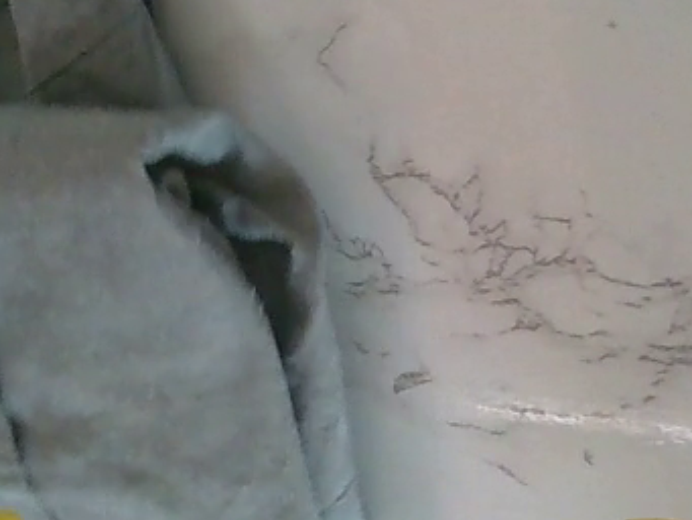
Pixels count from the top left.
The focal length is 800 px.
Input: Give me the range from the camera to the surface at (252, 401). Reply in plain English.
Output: The depth is 19.6 centimetres.
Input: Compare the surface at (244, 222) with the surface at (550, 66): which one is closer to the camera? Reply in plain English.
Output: The nearer one is the surface at (550, 66).
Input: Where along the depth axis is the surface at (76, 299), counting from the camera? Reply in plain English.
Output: I'd say 19.4 centimetres.
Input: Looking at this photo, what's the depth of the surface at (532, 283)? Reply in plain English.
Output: It's roughly 18.0 centimetres from the lens.
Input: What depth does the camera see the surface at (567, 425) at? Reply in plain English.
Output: I'd estimate 18.9 centimetres.
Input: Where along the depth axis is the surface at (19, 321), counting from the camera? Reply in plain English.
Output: Approximately 20.5 centimetres.
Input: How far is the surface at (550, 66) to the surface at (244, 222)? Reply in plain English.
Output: Just about 7.8 centimetres.
